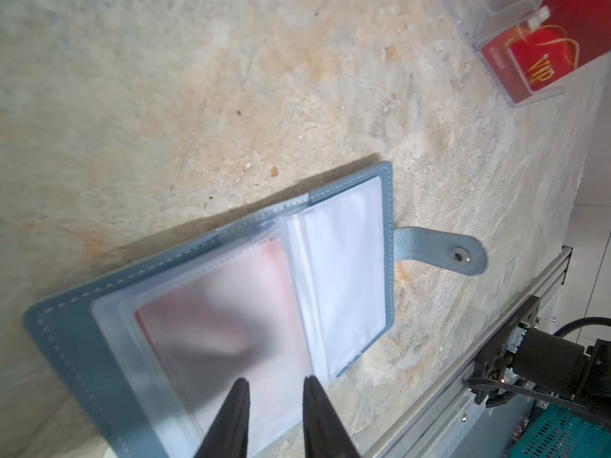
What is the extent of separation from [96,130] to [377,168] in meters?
0.120

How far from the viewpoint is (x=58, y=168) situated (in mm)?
63

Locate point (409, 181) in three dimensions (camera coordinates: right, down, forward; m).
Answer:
(0.064, -0.027, 0.173)

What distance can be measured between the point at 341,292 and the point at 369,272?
25mm

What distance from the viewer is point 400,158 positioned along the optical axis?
0.533 feet

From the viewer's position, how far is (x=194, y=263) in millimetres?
83

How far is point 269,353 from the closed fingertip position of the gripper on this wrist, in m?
0.017

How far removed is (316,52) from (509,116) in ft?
0.745

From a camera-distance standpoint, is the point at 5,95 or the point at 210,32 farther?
the point at 210,32

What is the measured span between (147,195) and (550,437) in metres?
0.855

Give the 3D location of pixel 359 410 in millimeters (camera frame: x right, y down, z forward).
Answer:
(39, 125, 187)

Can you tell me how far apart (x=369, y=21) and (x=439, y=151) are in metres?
0.096

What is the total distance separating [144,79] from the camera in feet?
0.240

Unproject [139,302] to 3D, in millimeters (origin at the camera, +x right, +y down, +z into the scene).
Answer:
(-52, 21, 73)

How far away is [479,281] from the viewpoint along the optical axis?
29.3 cm

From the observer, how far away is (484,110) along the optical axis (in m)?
0.222

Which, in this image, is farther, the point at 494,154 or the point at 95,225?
the point at 494,154

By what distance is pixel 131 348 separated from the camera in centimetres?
7.4

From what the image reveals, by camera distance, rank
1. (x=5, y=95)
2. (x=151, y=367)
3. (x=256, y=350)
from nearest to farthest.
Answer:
(x=5, y=95) → (x=151, y=367) → (x=256, y=350)

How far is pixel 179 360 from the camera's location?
0.272ft

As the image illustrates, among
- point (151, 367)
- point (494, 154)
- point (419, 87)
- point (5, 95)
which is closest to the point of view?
point (5, 95)

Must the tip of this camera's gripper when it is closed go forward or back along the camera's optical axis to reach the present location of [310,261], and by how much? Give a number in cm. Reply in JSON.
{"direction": "forward", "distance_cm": 2.6}

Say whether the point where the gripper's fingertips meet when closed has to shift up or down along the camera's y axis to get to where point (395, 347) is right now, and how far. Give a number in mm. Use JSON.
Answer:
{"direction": "down", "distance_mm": 31}

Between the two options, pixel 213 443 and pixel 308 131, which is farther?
pixel 308 131

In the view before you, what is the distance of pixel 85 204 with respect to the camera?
68 millimetres

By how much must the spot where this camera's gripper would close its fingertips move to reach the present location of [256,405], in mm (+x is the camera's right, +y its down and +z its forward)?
(-9, 16, 16)
